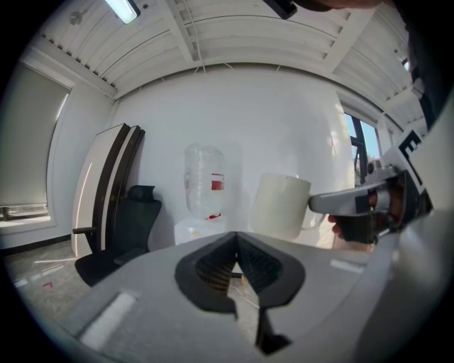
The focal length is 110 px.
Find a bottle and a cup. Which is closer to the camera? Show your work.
Bottle: pixel (203, 162), depth ≈ 60.1 cm
Cup: pixel (279, 207), depth ≈ 12.4 cm
Depths: 12.4 < 60.1
Closer: cup
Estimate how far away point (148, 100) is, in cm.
119.3
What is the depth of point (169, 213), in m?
1.049
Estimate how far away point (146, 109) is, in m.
1.179
